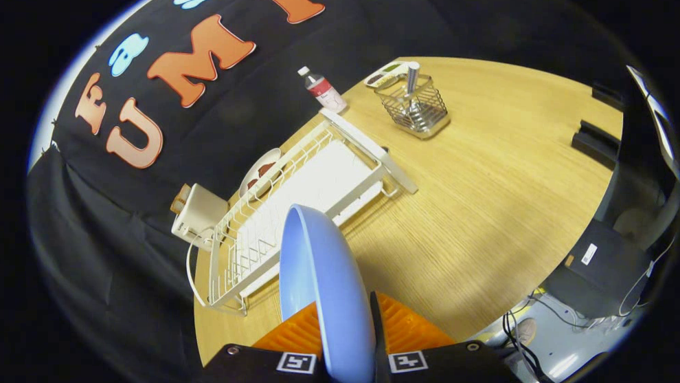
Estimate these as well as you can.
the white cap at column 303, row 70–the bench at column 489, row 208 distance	55.8 centimeters
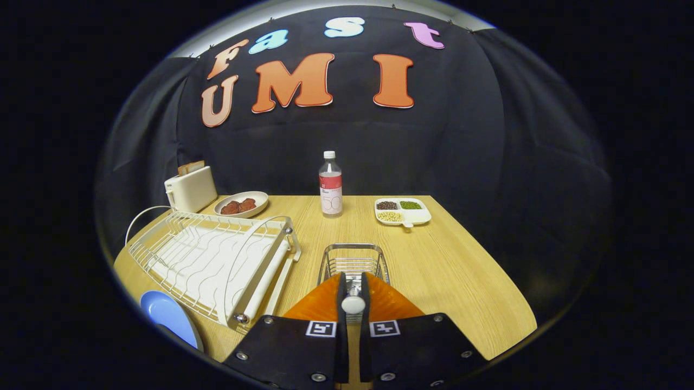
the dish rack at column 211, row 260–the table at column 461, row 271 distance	48.1 centimeters
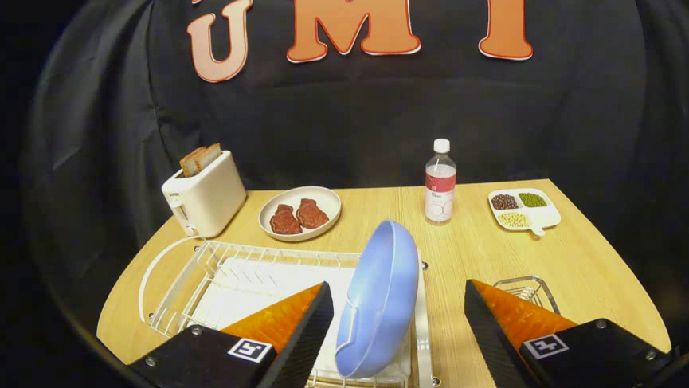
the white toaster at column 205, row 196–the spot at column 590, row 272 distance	77.9 centimeters
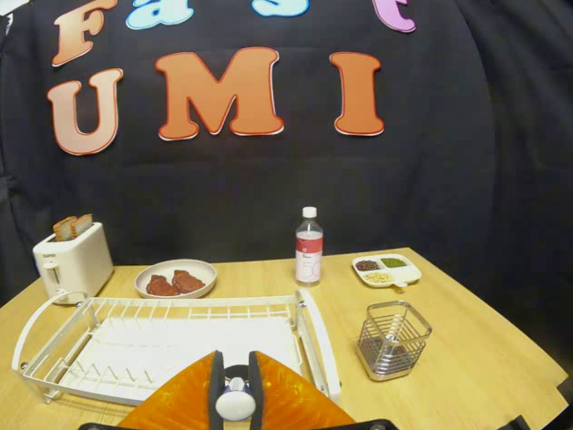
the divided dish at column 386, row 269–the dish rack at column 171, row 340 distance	52.0 centimeters
